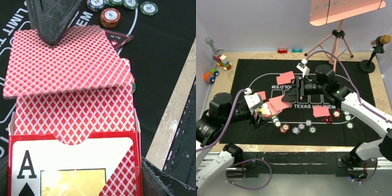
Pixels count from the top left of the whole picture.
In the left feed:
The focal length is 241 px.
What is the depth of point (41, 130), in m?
0.118
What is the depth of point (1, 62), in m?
0.484
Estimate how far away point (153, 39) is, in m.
0.510
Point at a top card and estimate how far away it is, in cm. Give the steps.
Location: (66, 65)
Opposite edges: (8, 65), (117, 53)
Apparent size = √((117 - 8)² + (65 - 53)²) = 110 px
Real size ≈ 6.2 cm
Distance = focal length × real size / apparent size = 241 × 6.2 / 110 = 13.6 cm
